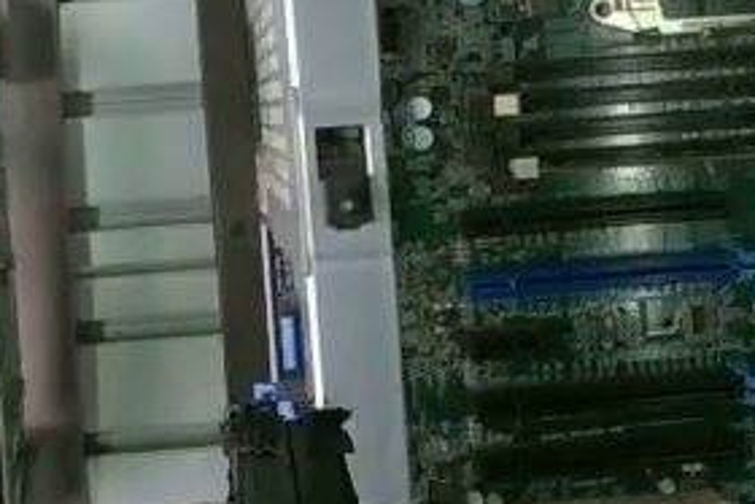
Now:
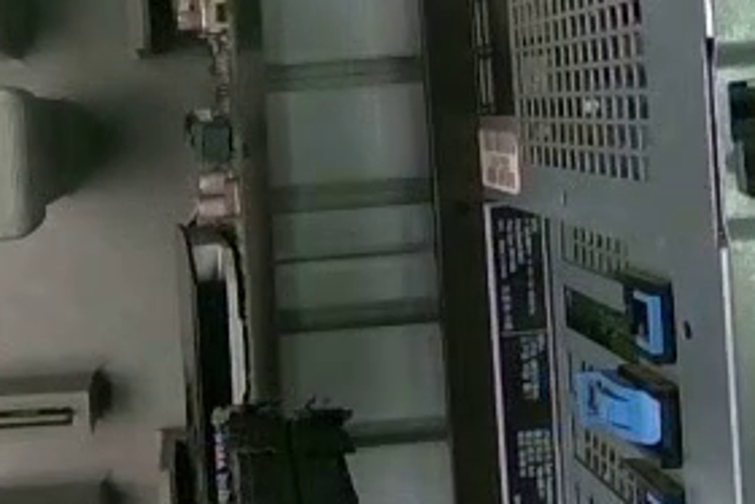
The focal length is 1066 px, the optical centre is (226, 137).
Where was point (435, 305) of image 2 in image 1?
[218, 318]
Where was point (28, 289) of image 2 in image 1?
out of view
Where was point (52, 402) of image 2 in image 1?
out of view
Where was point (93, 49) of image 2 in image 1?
out of view
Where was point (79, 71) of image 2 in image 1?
out of view
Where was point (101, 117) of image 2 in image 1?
out of view
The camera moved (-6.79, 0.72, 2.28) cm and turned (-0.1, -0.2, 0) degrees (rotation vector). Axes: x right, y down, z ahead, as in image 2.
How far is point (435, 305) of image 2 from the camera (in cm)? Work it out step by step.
Same point in image 1: (218, 318)
Lens distortion: small
Without the rotation = (218, 318) rotated by (0.1, 0.2, 0) degrees = (222, 316)
Shift in x = 222 − 435 = -213 px
Pixels from centre = 222 − 226 = -4 px
Depth = (focal length × move right − pixels from centre × move ahead) / shift = (1066 × (-6.79) − (-4) × 2.28) / (-213) = (-7238.14 − (-9.12)) / (-213) = -7229.02 / (-213) = 33.9 cm
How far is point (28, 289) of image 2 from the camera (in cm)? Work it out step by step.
Same point in image 1: out of view, so can't triangulate
Estimated depth ≈ 34.2 cm
